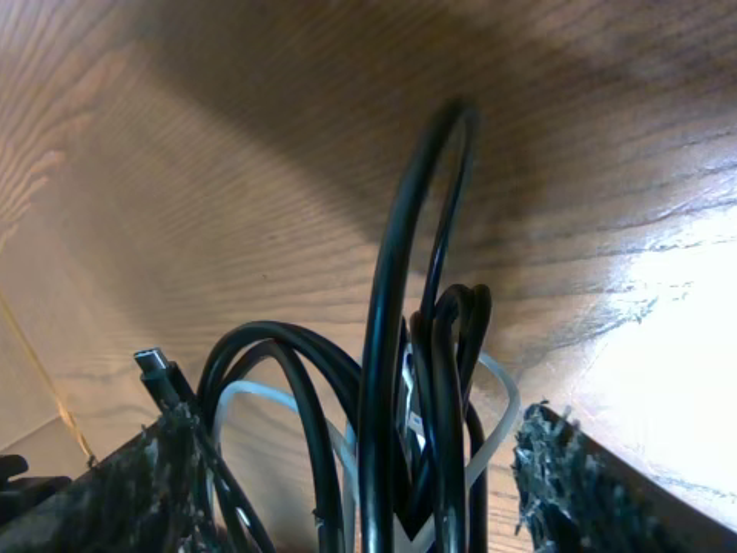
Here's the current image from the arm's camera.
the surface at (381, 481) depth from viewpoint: 10 cm
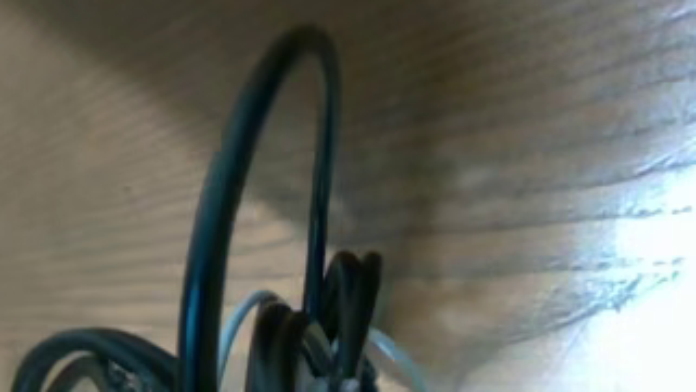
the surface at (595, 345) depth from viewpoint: 18 cm
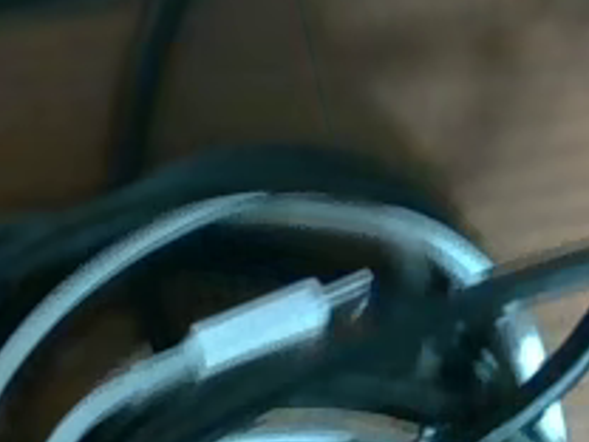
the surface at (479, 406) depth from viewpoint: 12 cm
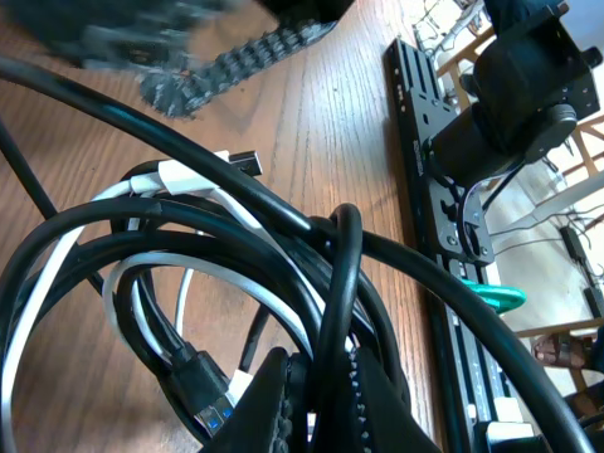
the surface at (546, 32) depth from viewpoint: 28 cm
